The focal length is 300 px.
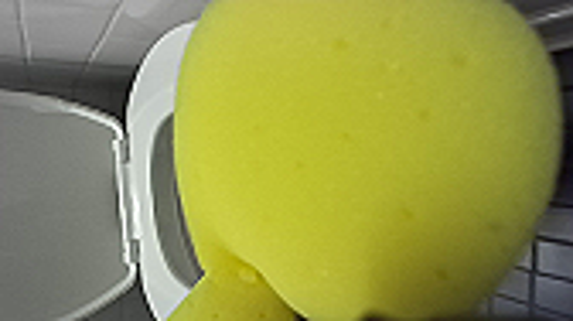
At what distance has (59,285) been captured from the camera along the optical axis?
449 millimetres

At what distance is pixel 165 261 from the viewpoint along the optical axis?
0.429 metres

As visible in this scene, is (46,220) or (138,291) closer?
(46,220)

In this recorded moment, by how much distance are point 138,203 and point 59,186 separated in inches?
4.77

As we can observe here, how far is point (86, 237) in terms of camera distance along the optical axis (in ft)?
1.549

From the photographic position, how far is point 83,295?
45.9cm

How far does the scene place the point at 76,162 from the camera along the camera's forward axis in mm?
479

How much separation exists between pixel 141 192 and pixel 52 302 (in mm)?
203

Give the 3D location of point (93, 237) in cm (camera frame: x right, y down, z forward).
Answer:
(-29.6, 11.9, 47.6)

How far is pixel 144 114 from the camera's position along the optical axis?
445 mm

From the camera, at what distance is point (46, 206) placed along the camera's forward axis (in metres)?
0.456

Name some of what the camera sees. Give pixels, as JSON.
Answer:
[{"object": "sponge", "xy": [366, 155]}]

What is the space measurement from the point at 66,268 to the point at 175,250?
0.575 ft

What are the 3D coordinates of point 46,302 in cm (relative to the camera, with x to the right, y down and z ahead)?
(-34.5, 20.6, 43.9)

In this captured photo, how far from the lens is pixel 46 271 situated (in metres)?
0.445

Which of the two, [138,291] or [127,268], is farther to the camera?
[138,291]

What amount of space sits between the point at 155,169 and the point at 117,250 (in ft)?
0.521
